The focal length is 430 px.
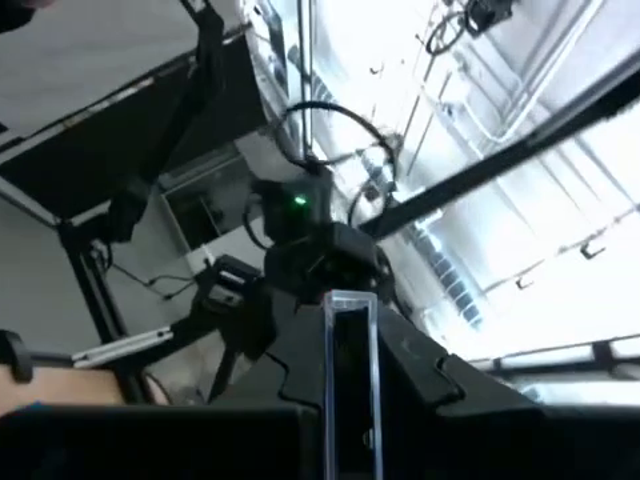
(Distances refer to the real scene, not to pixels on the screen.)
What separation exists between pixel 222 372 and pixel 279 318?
0.415 metres

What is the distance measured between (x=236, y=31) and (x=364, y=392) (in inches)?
109.91

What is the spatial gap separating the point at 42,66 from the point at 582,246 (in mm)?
3216

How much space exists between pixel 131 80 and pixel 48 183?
3.021ft

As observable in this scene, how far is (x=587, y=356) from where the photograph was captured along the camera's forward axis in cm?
208.5

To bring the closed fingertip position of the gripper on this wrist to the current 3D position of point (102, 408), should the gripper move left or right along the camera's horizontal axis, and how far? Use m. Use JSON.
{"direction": "left", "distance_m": 0.023}

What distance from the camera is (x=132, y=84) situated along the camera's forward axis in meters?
2.448

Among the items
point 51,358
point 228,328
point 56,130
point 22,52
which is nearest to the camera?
point 228,328

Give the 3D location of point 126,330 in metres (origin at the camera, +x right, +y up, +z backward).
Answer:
(-0.334, -0.155, -0.728)

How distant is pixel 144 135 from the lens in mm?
2794

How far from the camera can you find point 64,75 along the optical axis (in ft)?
7.100

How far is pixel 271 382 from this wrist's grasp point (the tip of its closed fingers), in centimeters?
4.7

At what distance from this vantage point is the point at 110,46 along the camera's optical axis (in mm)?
2166

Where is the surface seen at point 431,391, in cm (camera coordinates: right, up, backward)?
(1.6, -2.2, -6.3)

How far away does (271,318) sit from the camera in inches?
11.93

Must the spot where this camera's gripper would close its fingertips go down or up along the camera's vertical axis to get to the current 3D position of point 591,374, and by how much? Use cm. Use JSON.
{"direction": "down", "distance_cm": 59.7}

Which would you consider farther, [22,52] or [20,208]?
[20,208]

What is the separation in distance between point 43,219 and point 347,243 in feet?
10.608

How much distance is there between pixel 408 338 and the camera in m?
0.083

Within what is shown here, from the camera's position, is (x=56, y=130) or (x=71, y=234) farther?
(x=56, y=130)

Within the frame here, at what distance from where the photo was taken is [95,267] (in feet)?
2.450

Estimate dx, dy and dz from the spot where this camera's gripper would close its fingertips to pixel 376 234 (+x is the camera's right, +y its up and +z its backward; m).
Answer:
(0.088, 0.029, -0.621)

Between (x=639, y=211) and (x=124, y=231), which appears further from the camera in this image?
(x=639, y=211)

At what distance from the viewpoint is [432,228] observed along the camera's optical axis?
3.875m

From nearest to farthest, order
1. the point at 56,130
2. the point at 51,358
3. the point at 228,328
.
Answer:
1. the point at 228,328
2. the point at 51,358
3. the point at 56,130

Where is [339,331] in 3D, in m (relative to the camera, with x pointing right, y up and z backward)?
(0.004, -0.019, -0.091)
